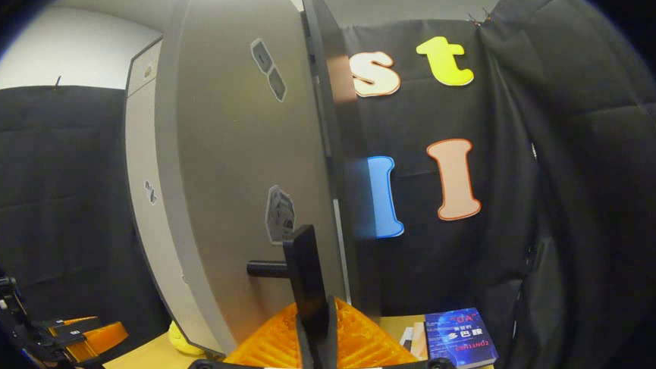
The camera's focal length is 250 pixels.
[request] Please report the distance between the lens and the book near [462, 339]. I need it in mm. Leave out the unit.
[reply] 448
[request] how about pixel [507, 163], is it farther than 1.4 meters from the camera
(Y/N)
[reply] N.
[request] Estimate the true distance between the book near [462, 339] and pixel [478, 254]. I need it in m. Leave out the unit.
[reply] 0.430
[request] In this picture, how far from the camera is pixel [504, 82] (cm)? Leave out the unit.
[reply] 66.8
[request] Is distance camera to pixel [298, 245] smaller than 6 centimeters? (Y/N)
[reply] N.
